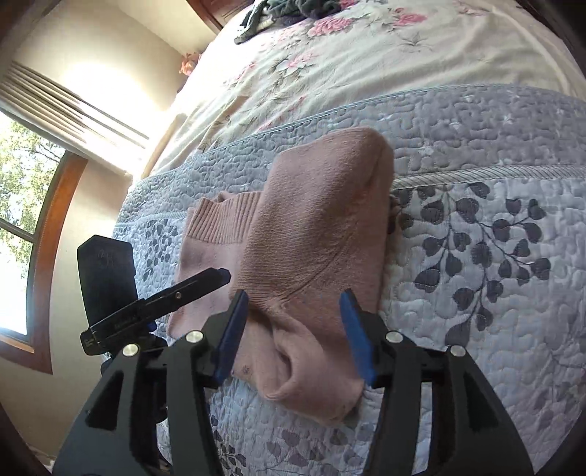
Point <261, 260> sits 20.1 centimeters from the camera.
The distance from the camera to point <192, 136> is 57.4 centimeters.
Seen from the camera, of point <232, 423> and point <269, 88> the further one is point <269, 88>.
